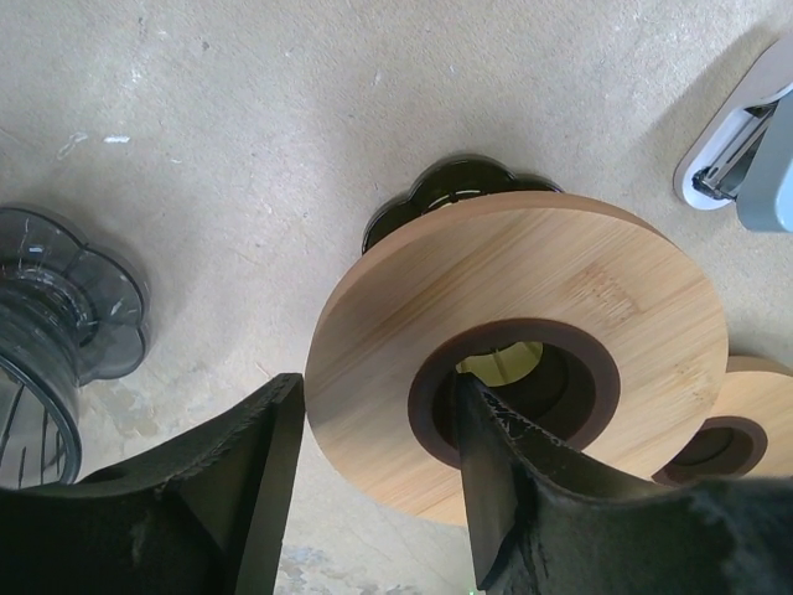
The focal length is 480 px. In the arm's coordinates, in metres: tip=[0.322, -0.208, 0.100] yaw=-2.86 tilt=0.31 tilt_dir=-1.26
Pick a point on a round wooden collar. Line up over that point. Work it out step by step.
Round wooden collar: pixel (545, 285)
Where the gripper would land: (376, 382)
Gap right in the picture ≈ 0.043 m
Gap up in the picture ≈ 0.041 m
Picture right, in the arm's axes = (cos(yaw), sin(yaw)) = (cos(-2.86), sin(-2.86)) = (-0.961, -0.278)
Picture up, in the arm's axes = (-sin(yaw), cos(yaw)) = (0.278, -0.961)
Move = gap right · picture right + gap up · picture up = 0.043 · (-0.961, -0.278) + 0.041 · (0.278, -0.961) = (-0.030, -0.051) m
Goal = tip + move = (0.322, -0.208) + (-0.030, -0.051) = (0.292, -0.259) m
Distance to move = √((-0.030)² + (-0.051)²) = 0.059 m
Already lined up (within 0.02 m)? 0.059 ≥ 0.02, so no
